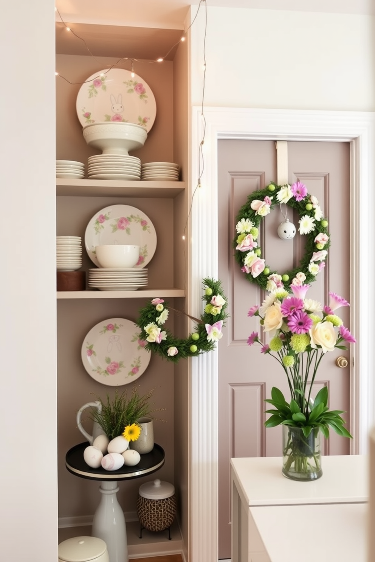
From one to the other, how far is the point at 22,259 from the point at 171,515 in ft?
4.96

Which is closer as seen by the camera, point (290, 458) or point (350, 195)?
point (290, 458)

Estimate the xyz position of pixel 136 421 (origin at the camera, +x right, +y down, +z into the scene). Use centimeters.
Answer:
(-25, 68, 248)

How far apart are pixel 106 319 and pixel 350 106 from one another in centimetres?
165

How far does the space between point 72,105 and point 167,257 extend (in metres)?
0.96

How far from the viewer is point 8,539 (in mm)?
1895

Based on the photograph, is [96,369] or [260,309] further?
[96,369]

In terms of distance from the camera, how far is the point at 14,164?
1.90m

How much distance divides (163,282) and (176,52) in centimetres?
123

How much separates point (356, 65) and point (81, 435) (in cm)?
238

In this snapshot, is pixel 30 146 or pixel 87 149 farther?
pixel 87 149

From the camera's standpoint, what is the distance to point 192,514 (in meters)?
2.37

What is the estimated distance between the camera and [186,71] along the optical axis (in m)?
2.40

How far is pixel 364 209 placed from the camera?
255 cm

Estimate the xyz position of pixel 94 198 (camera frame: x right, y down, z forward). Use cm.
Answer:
(-50, -45, 278)

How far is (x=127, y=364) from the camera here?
9.09ft

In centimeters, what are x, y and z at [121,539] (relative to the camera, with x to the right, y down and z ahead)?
(-31, 121, 240)

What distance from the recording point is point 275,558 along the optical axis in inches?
44.7

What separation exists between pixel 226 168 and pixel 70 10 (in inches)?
39.8

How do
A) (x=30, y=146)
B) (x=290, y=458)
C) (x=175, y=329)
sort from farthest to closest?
1. (x=175, y=329)
2. (x=30, y=146)
3. (x=290, y=458)

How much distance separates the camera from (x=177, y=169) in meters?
2.59

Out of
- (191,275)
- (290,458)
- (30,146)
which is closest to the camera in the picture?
(290,458)

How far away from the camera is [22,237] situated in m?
1.90
